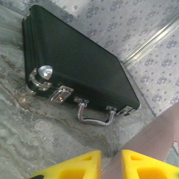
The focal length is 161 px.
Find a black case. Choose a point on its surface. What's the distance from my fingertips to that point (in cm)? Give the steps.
Where the fingertips would meet: pixel (110, 159), depth: about 9.3 cm
Black case: pixel (78, 69), depth: about 30.3 cm
Ahead = object depth - fingertip depth = 30.3 - 9.3 = 21.0 cm
Right of the fingertips: about -5.8 cm
Down from the fingertips: about -8.9 cm
Straight-line distance = sqrt(ahead^2 + right^2 + down^2) = sqrt(21.0^2 + (-5.8)^2 + (-8.9)^2) = 23.5 cm
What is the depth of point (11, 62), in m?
0.282
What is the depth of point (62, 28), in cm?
35.1
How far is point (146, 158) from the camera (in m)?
0.078
